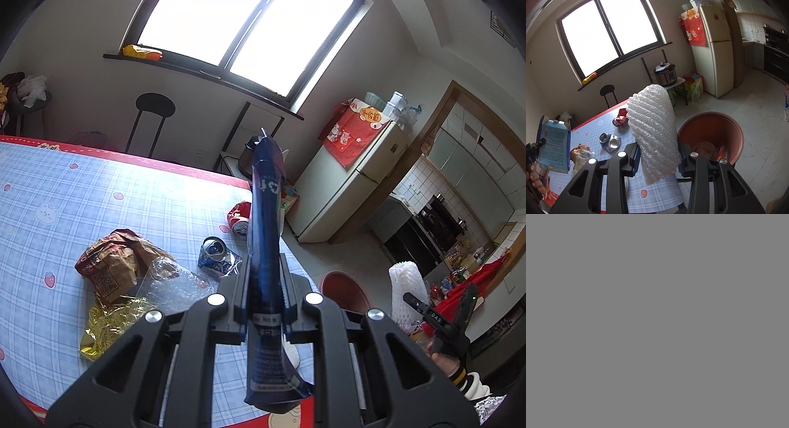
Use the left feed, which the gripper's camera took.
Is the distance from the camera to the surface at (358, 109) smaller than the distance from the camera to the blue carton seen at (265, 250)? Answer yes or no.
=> no
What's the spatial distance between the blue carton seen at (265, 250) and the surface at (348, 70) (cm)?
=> 191.1 centimetres
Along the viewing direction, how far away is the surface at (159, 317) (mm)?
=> 61 millimetres
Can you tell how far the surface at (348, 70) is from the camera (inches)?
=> 52.7 inches
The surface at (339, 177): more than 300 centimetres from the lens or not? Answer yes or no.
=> no
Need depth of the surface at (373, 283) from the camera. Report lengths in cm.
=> 205.5 centimetres
